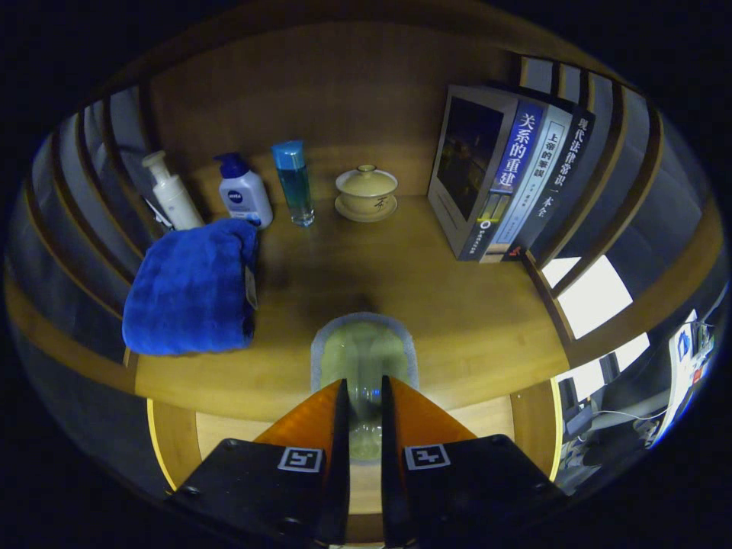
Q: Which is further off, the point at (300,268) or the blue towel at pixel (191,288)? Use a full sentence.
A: Of the point at (300,268) and the blue towel at pixel (191,288), the camera is farther from the point at (300,268).
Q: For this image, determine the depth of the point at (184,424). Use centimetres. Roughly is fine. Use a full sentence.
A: The point at (184,424) has a depth from the camera of 22 cm.
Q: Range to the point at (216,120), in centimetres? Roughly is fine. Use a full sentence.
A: The point at (216,120) is at a depth of 23 cm.
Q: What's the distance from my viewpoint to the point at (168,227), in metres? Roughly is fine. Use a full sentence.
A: The point at (168,227) lies at roughly 0.28 m from the camera.
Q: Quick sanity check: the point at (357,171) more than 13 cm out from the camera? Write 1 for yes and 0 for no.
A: 1
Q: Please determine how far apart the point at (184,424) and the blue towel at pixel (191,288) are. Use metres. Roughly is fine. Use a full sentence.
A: The point at (184,424) and the blue towel at pixel (191,288) sit about 0.25 m from each other.
